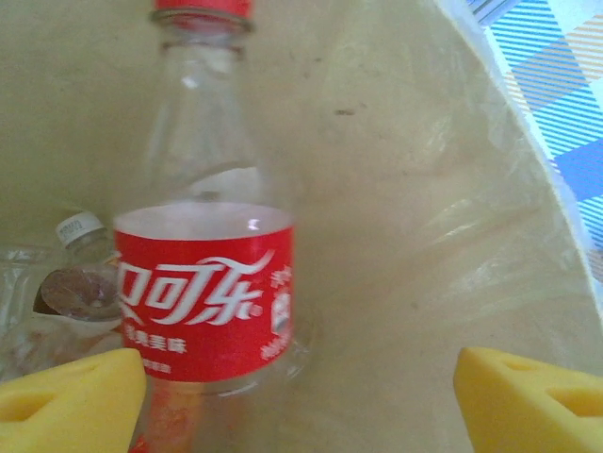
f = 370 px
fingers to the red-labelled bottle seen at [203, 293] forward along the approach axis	0.023 m
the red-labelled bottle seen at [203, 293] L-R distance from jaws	0.028 m to the left
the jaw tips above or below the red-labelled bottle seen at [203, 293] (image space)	below
